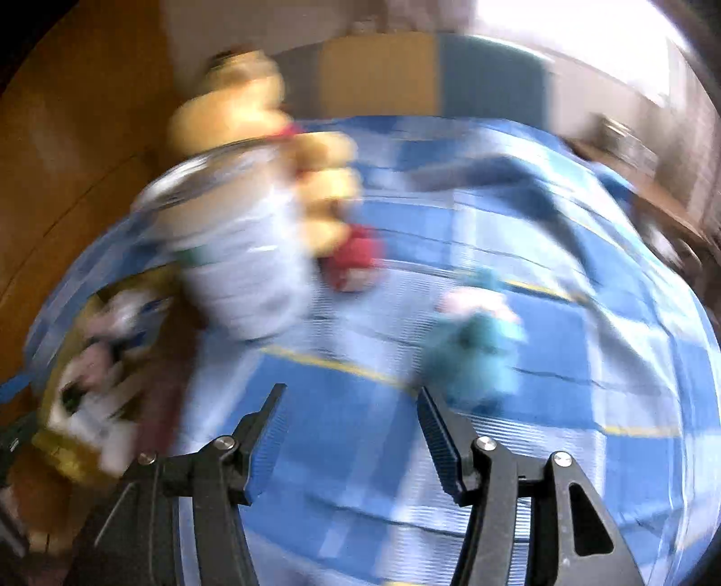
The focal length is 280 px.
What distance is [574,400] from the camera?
0.186m

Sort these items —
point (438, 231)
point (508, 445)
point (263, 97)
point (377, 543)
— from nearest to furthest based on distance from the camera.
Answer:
point (377, 543) → point (508, 445) → point (263, 97) → point (438, 231)

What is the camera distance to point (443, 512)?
0.151 m

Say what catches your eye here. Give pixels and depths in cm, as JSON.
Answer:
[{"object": "blue plush toy", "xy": [473, 360], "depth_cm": 17.9}, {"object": "small red plush", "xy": [356, 261], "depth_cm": 27.5}, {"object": "bed", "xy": [563, 351], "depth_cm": 21.8}]

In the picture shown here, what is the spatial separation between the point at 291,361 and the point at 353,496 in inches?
5.21

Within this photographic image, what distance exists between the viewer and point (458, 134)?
0.539 meters

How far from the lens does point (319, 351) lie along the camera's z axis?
0.252 m

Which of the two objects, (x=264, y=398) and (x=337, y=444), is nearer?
(x=337, y=444)

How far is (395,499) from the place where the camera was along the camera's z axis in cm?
16.3

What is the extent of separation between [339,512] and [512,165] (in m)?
0.557

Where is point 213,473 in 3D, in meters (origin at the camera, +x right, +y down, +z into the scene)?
(-0.039, 0.044, 0.060)

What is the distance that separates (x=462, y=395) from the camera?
184mm

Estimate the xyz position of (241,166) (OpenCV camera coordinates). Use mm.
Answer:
(-73, -96, 150)

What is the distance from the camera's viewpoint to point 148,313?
26.5cm

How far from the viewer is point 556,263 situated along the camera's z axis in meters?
0.289

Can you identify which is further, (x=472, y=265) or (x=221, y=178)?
(x=472, y=265)

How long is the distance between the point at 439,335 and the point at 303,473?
150 mm

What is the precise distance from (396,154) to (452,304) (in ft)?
1.556
